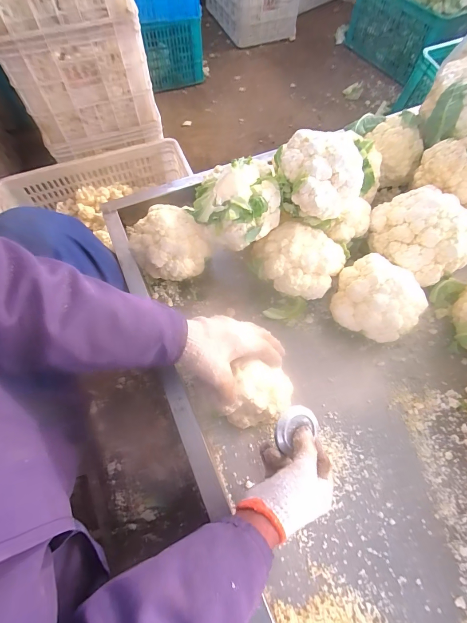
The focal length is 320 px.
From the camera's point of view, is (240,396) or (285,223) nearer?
(240,396)

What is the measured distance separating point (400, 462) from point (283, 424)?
238 millimetres

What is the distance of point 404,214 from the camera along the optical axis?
0.585m

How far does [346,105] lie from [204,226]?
130.7 centimetres

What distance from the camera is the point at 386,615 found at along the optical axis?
0.423 metres

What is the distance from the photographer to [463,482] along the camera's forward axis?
49.4 centimetres

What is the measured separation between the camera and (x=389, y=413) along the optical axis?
0.541m

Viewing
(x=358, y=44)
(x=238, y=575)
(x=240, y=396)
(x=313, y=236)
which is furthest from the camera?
(x=358, y=44)

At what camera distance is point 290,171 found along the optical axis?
20.40 inches

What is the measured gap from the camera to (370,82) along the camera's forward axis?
1.490 meters

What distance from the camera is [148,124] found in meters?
0.950

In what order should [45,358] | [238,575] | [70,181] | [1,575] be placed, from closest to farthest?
[1,575] < [238,575] < [45,358] < [70,181]

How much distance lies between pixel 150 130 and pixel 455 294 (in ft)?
3.031

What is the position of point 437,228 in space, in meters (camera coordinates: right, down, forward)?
(0.357, -0.146, 0.558)

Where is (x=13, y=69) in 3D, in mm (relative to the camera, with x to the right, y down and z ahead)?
(-520, -572, 755)

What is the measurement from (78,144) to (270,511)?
1.053 m

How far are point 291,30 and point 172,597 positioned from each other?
2224 millimetres

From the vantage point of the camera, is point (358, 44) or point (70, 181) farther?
point (358, 44)

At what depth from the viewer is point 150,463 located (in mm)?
778

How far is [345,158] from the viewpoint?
493mm

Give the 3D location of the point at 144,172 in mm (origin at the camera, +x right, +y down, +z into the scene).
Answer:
(-274, -427, 981)

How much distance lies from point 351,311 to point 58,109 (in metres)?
0.914

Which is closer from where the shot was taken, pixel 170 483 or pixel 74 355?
pixel 74 355
